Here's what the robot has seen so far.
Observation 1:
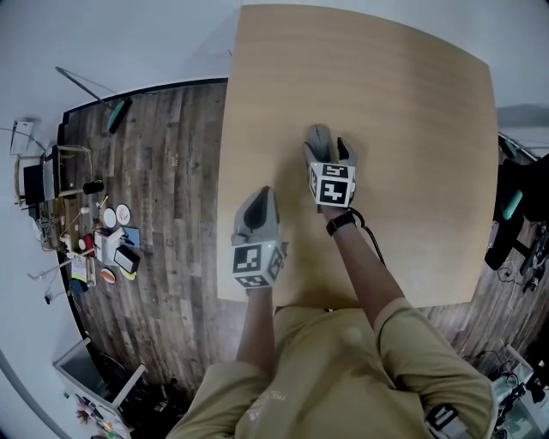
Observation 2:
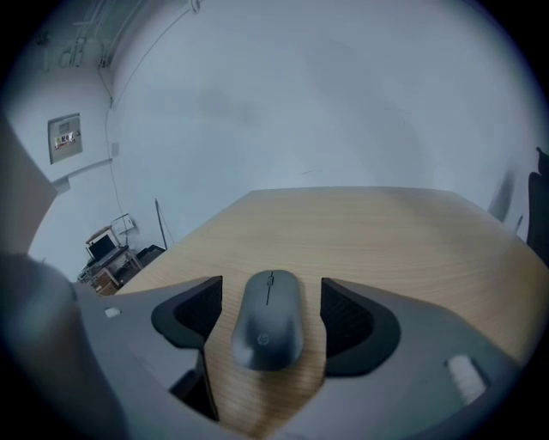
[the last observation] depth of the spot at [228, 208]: 43.1 centimeters
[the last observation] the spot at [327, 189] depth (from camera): 47.1 centimeters
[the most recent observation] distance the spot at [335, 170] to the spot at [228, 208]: 43.1 centimeters
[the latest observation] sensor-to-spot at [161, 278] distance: 17.6 centimeters
